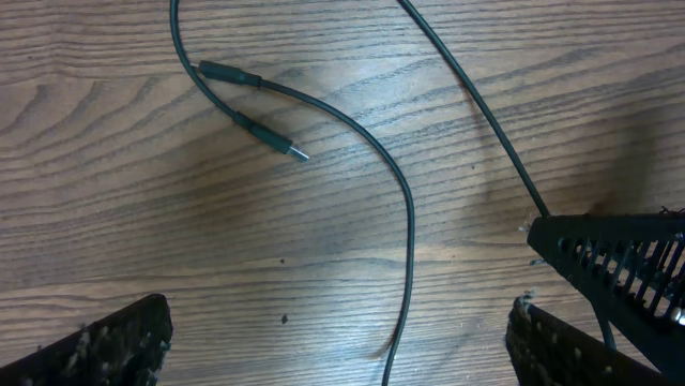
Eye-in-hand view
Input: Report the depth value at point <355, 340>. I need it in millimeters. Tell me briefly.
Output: In camera coordinates, point <355, 340> has a depth of 247 mm.
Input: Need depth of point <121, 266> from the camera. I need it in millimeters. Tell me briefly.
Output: The distance from the camera to point <121, 266> is 222 mm.
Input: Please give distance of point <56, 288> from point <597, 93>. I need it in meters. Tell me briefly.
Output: distance from point <56, 288> to point <597, 93> is roughly 0.37 m
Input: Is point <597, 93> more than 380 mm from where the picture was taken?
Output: no
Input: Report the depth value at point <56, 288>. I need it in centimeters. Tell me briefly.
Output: In camera coordinates, point <56, 288> has a depth of 22 cm.
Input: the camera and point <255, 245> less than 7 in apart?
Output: no
